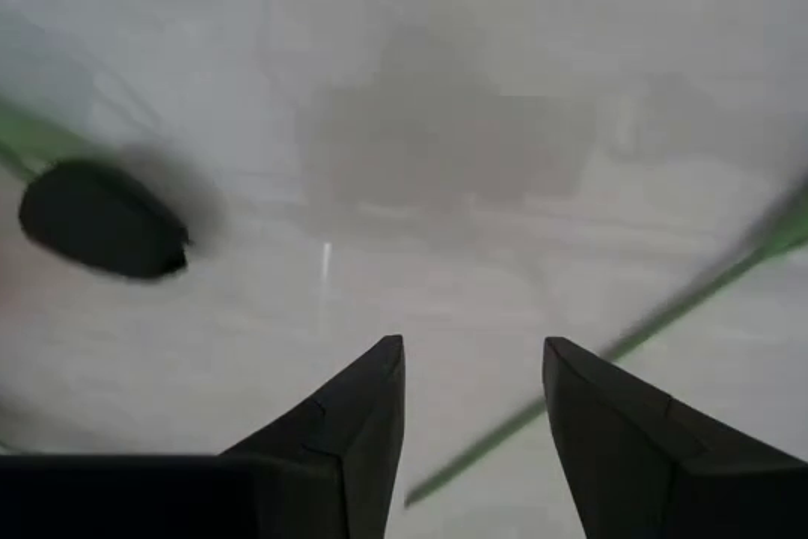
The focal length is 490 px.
How far should you strafe to line up with the thin green stem near column 727, row 277?
Answer: 101 mm to the right
Relative to the gripper, how far over to the left or right is the dark bud near column 103, row 220?
Answer: 108 mm to the left
How far must you still advance to be level with the thin green stem near column 727, row 277?
Answer: 75 mm
How far forward of the tool tip is the dark bud near column 103, row 220, along the tool axis?
Answer: 44 mm
